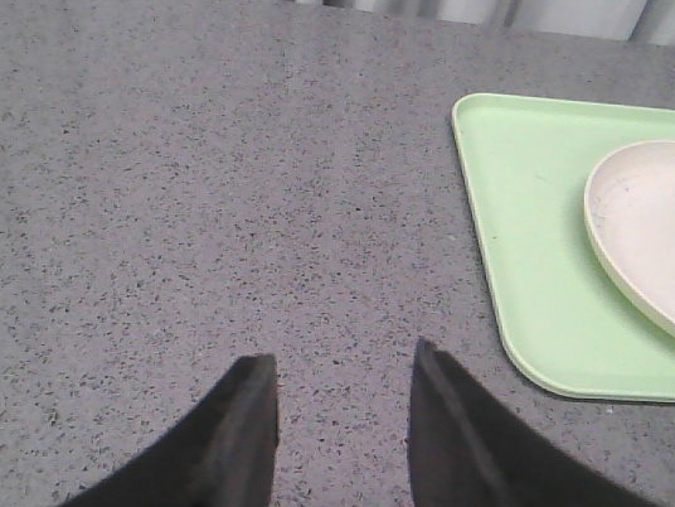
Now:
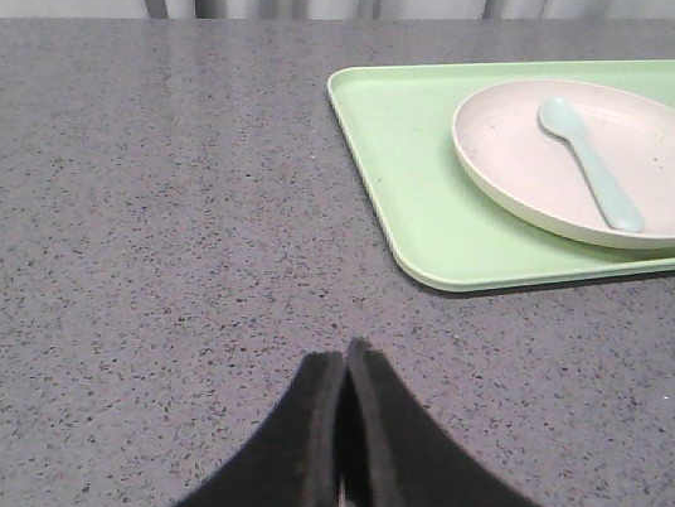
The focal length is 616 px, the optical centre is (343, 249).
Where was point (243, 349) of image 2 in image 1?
[334, 423]
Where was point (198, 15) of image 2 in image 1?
[326, 2]
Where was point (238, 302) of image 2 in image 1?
[334, 364]
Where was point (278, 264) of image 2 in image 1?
[379, 324]
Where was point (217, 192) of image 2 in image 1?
[325, 226]
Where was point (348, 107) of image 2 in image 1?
[470, 140]
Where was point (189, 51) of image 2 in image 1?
[313, 46]
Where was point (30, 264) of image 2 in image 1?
[139, 285]
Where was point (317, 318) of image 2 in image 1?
hidden
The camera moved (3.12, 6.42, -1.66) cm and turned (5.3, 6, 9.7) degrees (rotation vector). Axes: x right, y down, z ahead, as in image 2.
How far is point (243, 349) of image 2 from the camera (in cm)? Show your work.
Same point in image 1: (334, 423)
Lens distortion: small
With the camera's turn undone = (334, 423) rotated by (-5.3, -6, -9.7) degrees = (304, 492)
Shift in y = 492 - 349 = 143 px
Pixels from centre = 492 - 249 = 243 px
Depth = (focal length * move down - pixels from centre * move ahead) / shift = (616 * 6.42 - 243 * (-1.66)) / 143 = (3954.72 - (-403.38)) / 143 = 4358.1 / 143 = 30.5 cm
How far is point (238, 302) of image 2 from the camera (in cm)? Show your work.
Same point in image 1: (334, 364)
Lens distortion: small
With the camera's turn undone = (334, 364) rotated by (-5.3, -6, -9.7) degrees = (294, 430)
Shift in y = 430 - 302 = 128 px
Pixels from centre = 430 - 249 = 181 px
Depth = (focal length * move down - pixels from centre * move ahead) / shift = (616 * 6.42 - 181 * (-1.66)) / 128 = (3954.72 - (-300.46)) / 128 = 4255.18 / 128 = 33.2 cm
